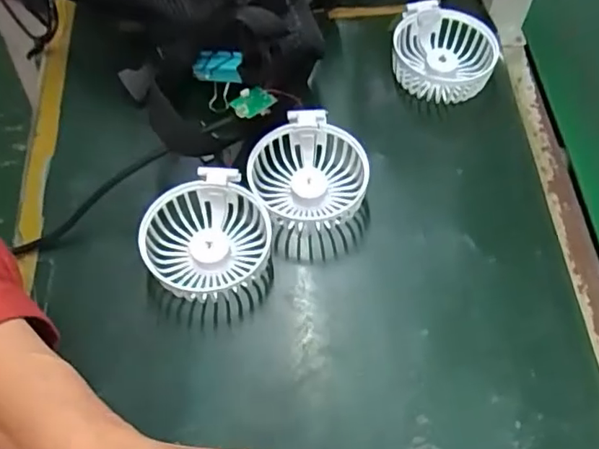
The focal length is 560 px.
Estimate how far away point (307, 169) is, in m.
0.41
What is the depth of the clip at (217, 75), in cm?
45.1
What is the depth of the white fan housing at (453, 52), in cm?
48.6
